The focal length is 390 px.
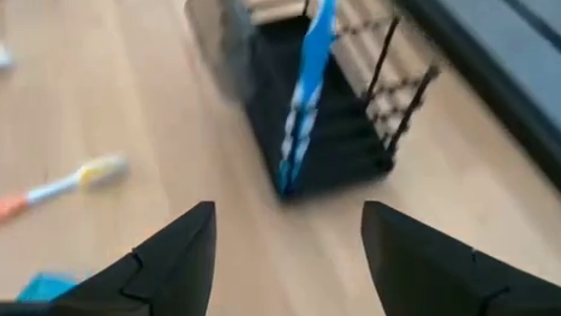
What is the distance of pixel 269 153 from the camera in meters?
0.26

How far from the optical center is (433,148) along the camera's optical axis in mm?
278

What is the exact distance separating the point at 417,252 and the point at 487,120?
251 millimetres

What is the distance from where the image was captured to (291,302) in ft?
0.73

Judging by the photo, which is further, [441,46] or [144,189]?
[441,46]

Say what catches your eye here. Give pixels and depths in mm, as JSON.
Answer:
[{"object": "basket", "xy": [330, 108], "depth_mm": 275}, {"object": "blue-and-white toothbrush", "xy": [308, 64], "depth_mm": 184}]

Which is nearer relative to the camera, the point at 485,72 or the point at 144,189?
the point at 144,189

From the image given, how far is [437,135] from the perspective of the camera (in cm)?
28.4

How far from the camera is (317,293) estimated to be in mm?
225

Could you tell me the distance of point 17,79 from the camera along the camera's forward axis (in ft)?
0.96

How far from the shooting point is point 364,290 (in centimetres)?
22.7

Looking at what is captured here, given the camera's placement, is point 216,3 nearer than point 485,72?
Yes

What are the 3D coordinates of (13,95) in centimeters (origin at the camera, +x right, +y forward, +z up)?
(-20.5, 28.4, 4.8)

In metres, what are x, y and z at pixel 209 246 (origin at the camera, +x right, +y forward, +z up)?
(-0.017, 0.092, -0.021)

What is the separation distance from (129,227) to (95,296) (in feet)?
0.64

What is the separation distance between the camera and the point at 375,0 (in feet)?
1.17

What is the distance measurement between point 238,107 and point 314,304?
14.6cm

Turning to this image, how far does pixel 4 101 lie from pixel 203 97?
0.15 m
